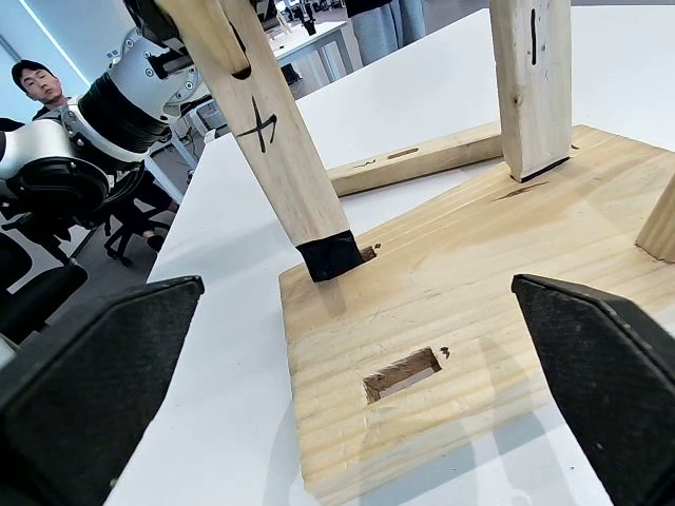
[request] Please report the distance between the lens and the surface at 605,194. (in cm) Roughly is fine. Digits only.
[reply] 17
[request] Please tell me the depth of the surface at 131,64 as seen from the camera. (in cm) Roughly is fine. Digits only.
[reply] 25
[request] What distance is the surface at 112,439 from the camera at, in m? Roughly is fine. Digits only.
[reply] 0.06
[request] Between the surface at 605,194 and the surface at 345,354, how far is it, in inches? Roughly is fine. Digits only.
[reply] 6
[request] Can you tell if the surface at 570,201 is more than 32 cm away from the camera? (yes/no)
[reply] no
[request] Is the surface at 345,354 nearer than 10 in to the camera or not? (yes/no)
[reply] yes
